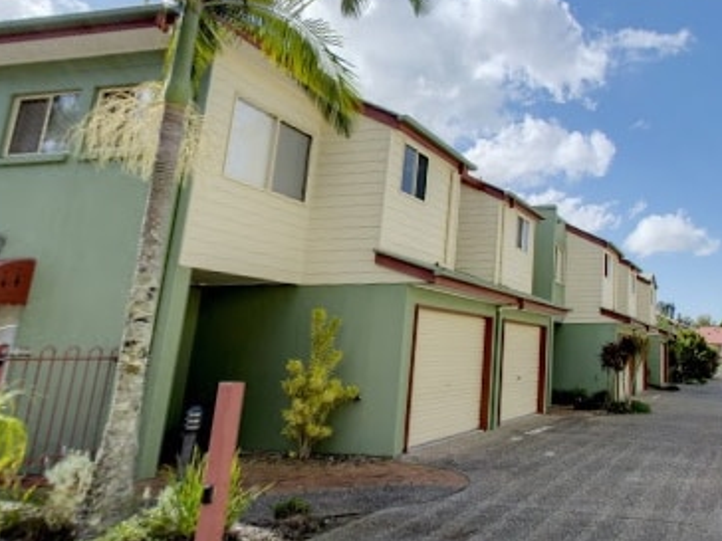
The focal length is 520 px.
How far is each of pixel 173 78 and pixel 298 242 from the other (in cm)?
532

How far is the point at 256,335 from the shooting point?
38.0 feet

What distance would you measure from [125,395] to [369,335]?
5318 millimetres

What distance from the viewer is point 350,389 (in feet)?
33.5

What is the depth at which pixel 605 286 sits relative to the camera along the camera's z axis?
21820 millimetres

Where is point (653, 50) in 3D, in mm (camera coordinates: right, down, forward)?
(7287, -5493, 12040)

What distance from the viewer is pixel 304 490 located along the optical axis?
321 inches

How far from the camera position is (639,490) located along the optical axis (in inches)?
309

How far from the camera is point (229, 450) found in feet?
16.6

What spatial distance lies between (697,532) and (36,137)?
12.5 metres

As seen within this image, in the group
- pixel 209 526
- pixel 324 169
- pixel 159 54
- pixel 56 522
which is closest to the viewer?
pixel 209 526

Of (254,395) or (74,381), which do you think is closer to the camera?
(74,381)

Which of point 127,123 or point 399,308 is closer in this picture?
point 127,123

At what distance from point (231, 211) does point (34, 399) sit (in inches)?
169

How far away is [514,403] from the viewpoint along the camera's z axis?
15.7m

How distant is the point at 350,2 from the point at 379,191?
12.8 ft

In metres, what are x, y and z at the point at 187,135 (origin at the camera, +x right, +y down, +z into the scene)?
(-2.08, -1.67, 6.94)

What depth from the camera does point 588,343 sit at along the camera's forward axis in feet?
68.6

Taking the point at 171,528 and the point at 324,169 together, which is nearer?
the point at 171,528

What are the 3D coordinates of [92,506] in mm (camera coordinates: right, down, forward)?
(-2577, 2328, 5644)

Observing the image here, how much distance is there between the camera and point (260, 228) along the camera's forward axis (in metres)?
10.5

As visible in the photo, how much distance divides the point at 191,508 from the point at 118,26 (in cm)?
753

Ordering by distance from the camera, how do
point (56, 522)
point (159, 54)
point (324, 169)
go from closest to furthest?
point (56, 522) < point (159, 54) < point (324, 169)
